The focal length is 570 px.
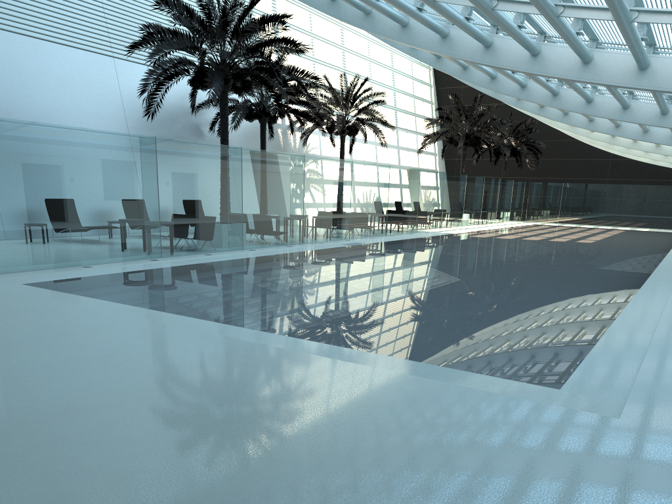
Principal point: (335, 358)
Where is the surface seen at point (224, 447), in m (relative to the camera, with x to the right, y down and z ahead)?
(-0.73, 0.58, 3.75)

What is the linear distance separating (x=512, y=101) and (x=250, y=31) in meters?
12.2

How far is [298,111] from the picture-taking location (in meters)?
22.0

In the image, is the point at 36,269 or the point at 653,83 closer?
the point at 653,83

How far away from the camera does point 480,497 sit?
3.24m

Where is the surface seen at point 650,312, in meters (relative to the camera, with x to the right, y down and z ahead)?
(4.94, -0.73, 9.00)

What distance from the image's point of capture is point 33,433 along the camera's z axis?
3855 millimetres

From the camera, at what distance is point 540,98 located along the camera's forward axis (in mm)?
16378

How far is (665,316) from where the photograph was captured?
856 centimetres

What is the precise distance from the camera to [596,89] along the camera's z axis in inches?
616

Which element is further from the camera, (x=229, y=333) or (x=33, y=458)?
(x=229, y=333)

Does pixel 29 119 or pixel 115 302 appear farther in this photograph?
pixel 29 119

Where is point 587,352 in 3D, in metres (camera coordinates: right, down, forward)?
(2.90, -0.07, 6.59)

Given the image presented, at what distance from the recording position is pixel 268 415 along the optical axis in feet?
14.1

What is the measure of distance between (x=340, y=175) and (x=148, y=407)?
53.0 feet

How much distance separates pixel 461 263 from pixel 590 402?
1026cm

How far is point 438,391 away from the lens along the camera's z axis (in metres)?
4.96

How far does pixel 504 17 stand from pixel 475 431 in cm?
760

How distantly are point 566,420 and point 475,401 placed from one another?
2.36ft

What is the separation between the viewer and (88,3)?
60.8ft

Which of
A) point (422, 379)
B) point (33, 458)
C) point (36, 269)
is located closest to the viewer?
point (33, 458)

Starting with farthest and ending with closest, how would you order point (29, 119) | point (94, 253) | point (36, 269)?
point (29, 119), point (94, 253), point (36, 269)

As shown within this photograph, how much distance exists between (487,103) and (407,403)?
41.8m
